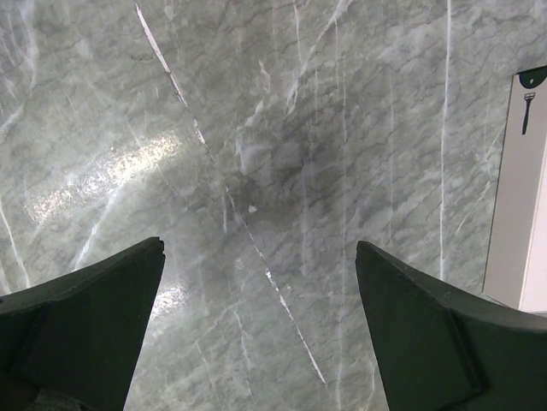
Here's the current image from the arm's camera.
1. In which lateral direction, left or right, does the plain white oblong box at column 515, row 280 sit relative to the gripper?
Right, as far as I can tell.
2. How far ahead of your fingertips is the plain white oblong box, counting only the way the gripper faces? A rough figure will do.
Still 1 inch.
